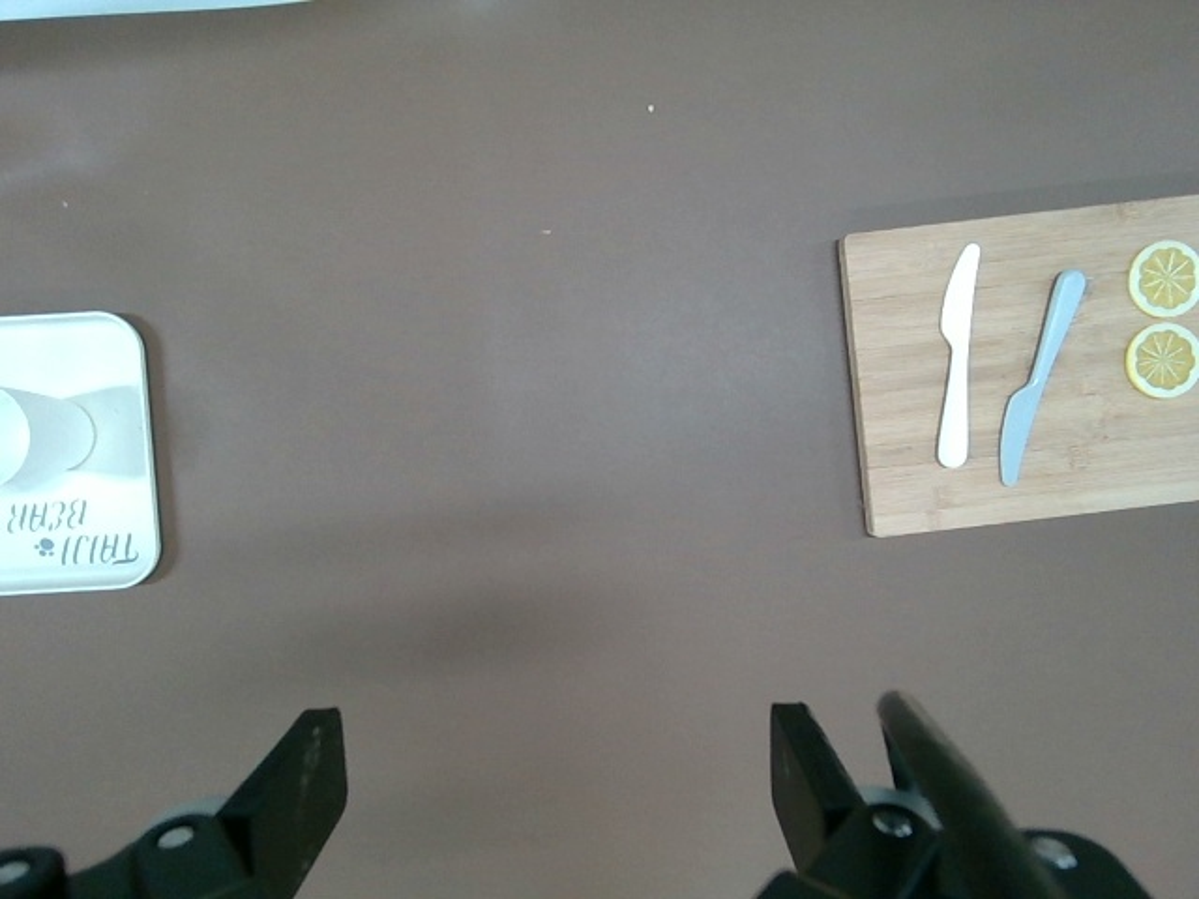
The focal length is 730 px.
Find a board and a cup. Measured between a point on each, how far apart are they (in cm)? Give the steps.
Board: at (1110, 448), depth ≈ 56.8 cm
Cup: at (47, 435), depth ≈ 51.6 cm
Offset across the image ≈ 80.0 cm
Depth offset = 56.8 − 51.6 = 5.2 cm
Total distance = √(offset across the image² + depth offset²) = √(80.0² + 5.2²) = 80.2 cm
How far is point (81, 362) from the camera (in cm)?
57.0
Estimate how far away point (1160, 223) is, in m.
0.559
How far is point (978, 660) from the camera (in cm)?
58.4
